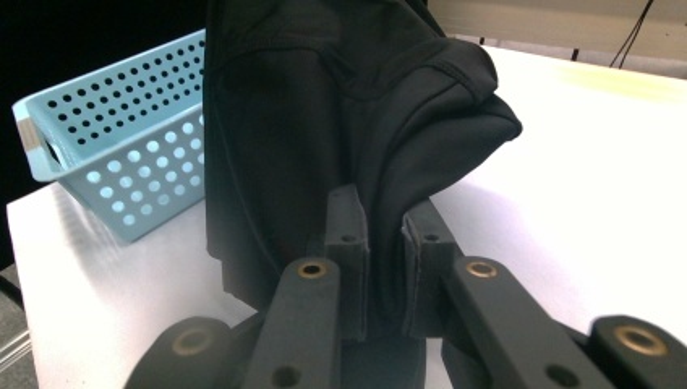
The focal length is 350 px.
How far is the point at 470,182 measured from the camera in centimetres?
28.9

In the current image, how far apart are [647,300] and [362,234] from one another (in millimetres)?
210

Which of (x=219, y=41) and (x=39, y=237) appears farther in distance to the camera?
(x=39, y=237)

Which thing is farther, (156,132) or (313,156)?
(156,132)

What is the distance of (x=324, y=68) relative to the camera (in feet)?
0.473

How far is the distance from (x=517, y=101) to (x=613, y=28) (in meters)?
1.233

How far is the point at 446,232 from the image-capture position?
3.22 inches

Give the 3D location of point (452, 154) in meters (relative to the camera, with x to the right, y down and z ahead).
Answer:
(0.033, -0.012, 0.104)

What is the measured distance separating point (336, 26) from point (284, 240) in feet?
0.325

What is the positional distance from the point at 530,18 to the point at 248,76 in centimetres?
158.4

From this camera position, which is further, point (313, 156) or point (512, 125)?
point (313, 156)

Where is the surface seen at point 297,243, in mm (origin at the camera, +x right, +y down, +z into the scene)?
(-18, 20, 142)

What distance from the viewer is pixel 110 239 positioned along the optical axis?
31.0 centimetres

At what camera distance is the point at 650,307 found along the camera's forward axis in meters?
0.196

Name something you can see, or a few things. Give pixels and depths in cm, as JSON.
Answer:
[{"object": "cloth", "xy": [324, 122], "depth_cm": 13.6}, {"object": "basket", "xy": [122, 153], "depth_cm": 25.8}]

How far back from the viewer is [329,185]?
132 mm

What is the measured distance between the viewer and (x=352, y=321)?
82mm

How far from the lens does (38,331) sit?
9.88 inches
